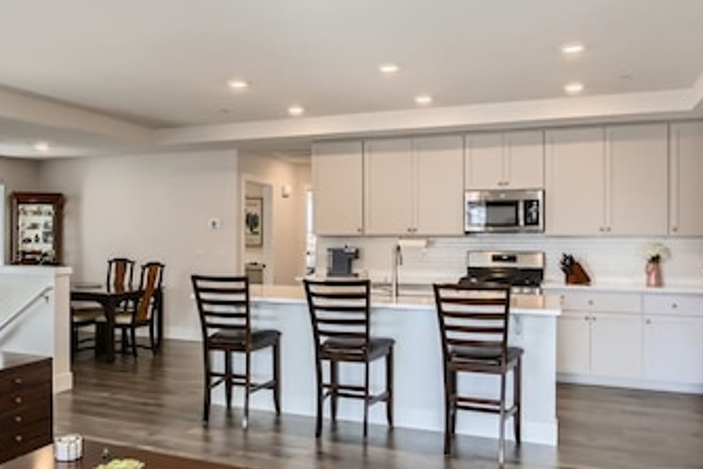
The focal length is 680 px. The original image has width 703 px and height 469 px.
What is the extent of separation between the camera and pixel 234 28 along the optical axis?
3812 millimetres

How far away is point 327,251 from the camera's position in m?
7.50

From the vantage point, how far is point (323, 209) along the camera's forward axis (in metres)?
7.28

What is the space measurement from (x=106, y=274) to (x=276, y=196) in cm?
250

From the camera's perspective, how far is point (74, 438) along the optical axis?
2619mm

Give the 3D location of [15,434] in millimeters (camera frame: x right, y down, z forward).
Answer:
(-1793, 1068, 3452)

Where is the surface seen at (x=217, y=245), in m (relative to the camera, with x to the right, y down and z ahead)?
(-1.64, 0.13, 8.12)

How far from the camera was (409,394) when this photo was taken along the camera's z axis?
4842mm

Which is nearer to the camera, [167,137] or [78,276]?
[167,137]

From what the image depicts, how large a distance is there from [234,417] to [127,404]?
2.94 feet

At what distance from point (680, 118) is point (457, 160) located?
1.91 meters

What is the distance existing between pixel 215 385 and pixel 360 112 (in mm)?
2944

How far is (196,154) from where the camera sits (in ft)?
27.0

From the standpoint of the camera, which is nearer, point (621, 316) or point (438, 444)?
point (438, 444)

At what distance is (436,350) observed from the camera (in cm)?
478

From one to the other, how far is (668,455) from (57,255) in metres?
7.44

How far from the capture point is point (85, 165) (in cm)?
872

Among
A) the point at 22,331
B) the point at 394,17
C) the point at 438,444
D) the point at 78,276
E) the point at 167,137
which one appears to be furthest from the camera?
the point at 78,276

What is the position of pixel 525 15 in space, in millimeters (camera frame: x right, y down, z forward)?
(916, -1178, 3758)

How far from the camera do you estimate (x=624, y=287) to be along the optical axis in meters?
6.33

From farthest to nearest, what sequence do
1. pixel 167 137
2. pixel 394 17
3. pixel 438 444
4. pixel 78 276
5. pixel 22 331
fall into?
pixel 78 276 > pixel 167 137 > pixel 22 331 > pixel 438 444 > pixel 394 17

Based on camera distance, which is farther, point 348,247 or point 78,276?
point 78,276

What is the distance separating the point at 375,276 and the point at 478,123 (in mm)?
1983
